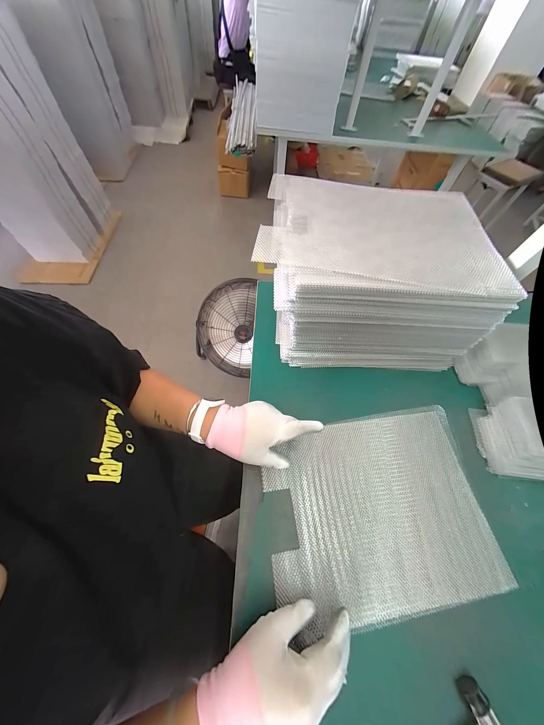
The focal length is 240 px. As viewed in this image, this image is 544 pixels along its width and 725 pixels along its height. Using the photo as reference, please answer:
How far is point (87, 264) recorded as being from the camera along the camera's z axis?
5.118ft

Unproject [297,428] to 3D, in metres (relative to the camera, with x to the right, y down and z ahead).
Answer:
(0.036, 0.094, 0.339)

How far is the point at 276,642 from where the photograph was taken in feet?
0.813

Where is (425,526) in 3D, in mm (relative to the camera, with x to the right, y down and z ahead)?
(229, 244, 351)

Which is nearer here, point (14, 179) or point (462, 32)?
point (462, 32)

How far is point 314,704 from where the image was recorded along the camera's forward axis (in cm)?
21.7

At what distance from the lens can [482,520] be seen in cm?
35.2

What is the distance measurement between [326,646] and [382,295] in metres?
0.409

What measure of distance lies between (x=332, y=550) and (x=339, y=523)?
0.034 m

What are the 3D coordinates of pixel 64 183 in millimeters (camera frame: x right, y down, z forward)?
(-1219, -1051, 1386)

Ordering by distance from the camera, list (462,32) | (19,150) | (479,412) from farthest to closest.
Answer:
1. (19,150)
2. (462,32)
3. (479,412)

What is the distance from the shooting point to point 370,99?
4.521 ft

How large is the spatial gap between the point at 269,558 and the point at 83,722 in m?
0.201

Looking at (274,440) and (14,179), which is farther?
(14,179)

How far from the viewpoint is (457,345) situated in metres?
0.430

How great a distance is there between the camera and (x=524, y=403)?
37.8 centimetres

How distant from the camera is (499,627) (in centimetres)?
31.8

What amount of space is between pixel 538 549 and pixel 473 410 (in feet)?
0.683

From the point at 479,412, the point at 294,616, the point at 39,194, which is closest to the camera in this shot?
the point at 294,616

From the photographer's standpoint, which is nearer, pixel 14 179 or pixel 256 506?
pixel 256 506

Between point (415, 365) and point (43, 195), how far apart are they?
200.7 cm

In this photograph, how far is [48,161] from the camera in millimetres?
1295
